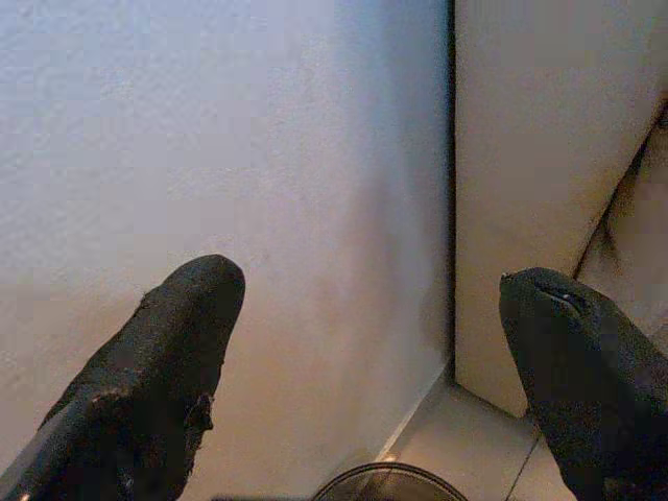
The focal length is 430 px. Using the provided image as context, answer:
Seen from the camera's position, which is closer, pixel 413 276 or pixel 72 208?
pixel 72 208

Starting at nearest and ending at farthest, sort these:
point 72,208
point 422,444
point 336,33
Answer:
point 72,208
point 336,33
point 422,444

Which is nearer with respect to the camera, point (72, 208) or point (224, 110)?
point (72, 208)

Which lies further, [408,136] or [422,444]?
[422,444]

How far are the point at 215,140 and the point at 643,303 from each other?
0.39m

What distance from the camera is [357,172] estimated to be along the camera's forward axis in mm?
340

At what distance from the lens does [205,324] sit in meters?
0.08

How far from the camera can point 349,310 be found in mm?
420

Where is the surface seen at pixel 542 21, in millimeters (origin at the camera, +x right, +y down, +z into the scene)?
(144, -164, 301)

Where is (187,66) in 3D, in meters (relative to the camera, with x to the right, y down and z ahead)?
(-0.071, -0.087, 0.198)

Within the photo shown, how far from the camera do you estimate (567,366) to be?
75 mm

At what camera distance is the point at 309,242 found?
329 millimetres

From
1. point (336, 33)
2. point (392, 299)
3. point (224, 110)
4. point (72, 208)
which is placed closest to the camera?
point (72, 208)

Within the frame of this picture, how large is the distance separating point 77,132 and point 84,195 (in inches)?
1.07

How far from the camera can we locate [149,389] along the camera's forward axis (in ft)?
0.20

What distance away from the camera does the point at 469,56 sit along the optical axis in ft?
1.16

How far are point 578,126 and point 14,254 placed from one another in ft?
1.22

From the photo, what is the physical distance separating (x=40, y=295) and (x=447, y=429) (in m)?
0.76

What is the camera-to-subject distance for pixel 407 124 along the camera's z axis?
366 millimetres

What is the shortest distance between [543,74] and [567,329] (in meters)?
0.31

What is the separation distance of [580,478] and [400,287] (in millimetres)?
418

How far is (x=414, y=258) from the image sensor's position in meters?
0.49

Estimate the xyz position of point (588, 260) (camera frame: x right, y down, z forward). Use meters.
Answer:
(0.240, 0.008, 0.410)
